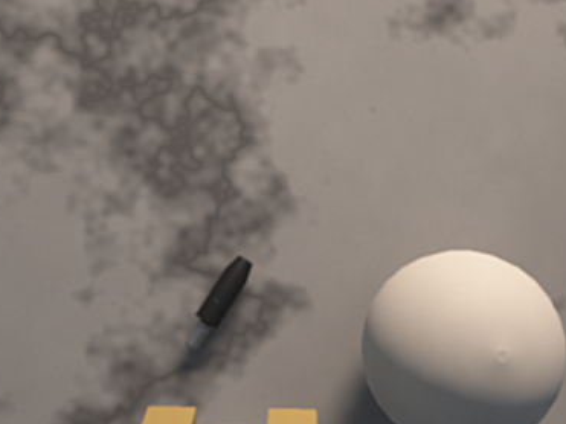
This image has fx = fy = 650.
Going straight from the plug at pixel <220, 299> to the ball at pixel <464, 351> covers 91 mm.
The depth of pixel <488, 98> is 271 mm.
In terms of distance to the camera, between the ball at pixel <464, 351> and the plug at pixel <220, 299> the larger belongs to the plug.
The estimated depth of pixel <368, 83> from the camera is 266 mm.
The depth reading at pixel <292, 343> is 248 mm.
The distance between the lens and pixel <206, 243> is 251 mm.
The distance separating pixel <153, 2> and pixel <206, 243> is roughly 98 mm.
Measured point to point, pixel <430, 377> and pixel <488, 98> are 130 mm apart.
